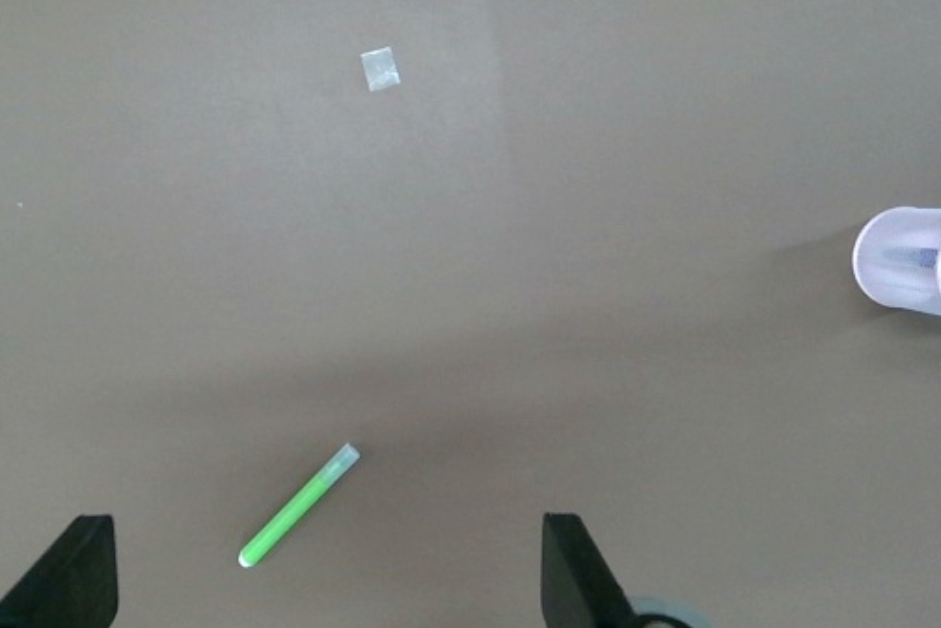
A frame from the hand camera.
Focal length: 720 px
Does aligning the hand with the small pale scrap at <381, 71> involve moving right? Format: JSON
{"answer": true}
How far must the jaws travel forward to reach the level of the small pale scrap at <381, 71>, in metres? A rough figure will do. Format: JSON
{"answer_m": 0.42}
